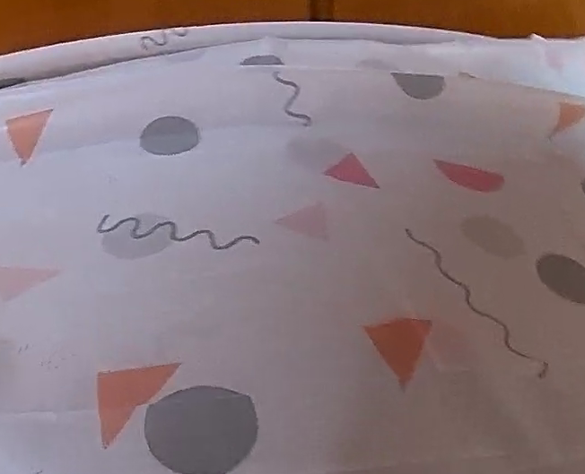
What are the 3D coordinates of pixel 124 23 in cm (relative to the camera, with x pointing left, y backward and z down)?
(11.4, -38.9, -16.9)

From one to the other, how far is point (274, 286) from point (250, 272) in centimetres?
1.1

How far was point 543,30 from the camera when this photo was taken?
44.4 centimetres

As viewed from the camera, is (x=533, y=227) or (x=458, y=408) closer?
(x=458, y=408)

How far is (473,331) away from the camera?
0.181 m

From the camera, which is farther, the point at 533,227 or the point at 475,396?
the point at 533,227

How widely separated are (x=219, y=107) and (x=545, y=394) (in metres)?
0.201

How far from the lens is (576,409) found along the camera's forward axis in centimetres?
15.5

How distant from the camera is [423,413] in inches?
5.91

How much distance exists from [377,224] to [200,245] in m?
0.073

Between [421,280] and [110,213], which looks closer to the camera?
[421,280]

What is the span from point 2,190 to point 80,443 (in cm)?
16.3

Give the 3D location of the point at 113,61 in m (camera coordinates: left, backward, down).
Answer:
(0.119, -0.376, -0.133)

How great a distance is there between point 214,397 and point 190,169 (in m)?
0.134

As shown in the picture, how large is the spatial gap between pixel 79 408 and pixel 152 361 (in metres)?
0.027

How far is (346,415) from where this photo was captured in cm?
14.8

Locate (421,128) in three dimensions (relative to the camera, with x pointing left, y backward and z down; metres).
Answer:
(-0.070, -0.290, -0.060)

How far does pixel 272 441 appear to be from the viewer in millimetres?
139

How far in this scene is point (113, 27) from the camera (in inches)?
15.28

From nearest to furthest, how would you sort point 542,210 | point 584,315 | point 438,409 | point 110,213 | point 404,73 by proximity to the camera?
point 438,409, point 584,315, point 110,213, point 542,210, point 404,73

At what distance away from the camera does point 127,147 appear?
0.886 feet

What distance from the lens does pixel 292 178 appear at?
0.834 feet

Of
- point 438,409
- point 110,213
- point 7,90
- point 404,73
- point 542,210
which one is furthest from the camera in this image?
point 7,90
